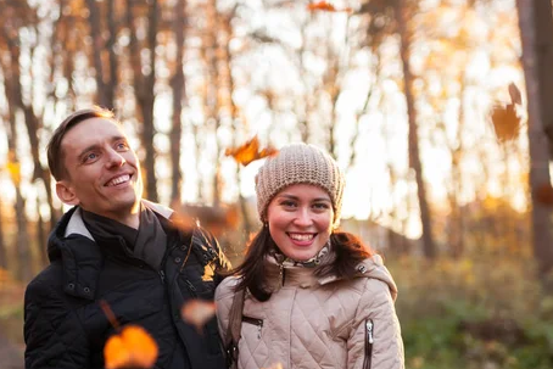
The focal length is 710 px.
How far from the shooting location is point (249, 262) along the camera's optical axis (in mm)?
2848

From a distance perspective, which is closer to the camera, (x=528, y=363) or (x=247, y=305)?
(x=247, y=305)

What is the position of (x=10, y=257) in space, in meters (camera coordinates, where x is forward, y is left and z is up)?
(35.46, 13.19, -3.63)

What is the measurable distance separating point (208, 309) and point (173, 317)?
0.78 feet

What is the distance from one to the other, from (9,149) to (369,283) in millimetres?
19395

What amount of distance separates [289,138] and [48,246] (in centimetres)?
2119

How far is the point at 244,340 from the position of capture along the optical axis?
8.84ft

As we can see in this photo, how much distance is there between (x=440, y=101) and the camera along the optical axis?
2625 centimetres

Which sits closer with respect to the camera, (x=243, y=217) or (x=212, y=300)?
(x=212, y=300)

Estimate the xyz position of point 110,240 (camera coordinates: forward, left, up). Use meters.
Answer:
(2.59, 0.60, -0.20)

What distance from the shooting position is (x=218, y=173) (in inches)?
1080

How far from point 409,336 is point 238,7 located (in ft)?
36.2

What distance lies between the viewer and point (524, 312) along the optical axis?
35.3ft

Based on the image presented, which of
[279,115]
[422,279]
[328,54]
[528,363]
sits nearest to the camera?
[528,363]

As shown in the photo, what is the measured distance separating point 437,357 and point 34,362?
840cm

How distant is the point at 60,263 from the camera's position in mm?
2556

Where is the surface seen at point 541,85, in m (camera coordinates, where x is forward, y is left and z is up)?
(4.07, -1.51, 0.56)

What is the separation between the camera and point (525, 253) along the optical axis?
1624 centimetres

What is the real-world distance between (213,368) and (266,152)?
155 centimetres

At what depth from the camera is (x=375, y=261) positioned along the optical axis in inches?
107

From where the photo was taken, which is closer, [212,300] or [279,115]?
[212,300]

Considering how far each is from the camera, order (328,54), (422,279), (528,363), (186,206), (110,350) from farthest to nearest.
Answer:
(328,54), (422,279), (528,363), (186,206), (110,350)

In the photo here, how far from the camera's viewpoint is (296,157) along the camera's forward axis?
106 inches
